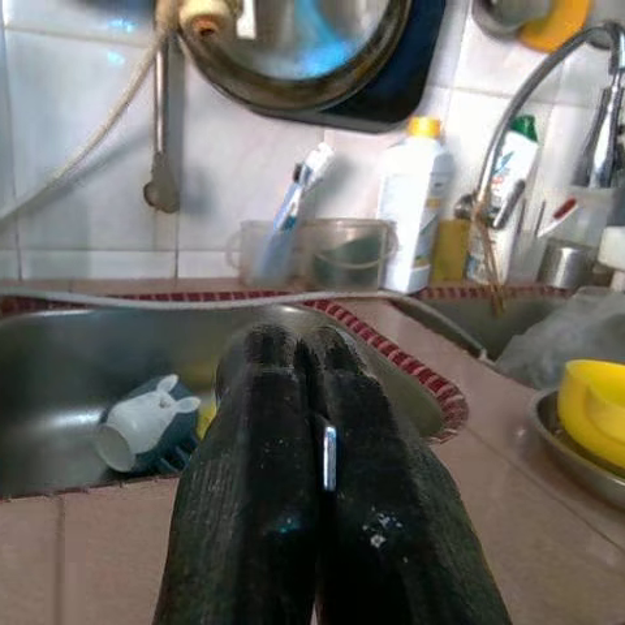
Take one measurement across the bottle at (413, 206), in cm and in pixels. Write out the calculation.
True size ≈ 22.1 cm
Edge pixels: (404, 292), (423, 117)
Apparent size = √((423 - 404)² + (292 - 117)²) = 176 px
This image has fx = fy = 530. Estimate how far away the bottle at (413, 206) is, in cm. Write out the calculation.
Depth = focal length · true size / apparent size = 530 · 22.1 / 176 = 66.6 cm
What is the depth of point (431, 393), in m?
0.458
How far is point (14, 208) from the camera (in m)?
0.585
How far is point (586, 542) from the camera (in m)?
0.282
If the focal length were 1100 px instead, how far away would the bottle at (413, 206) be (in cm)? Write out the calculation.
Depth = focal length · true size / apparent size = 1100 · 22.1 / 176 = 138.1 cm
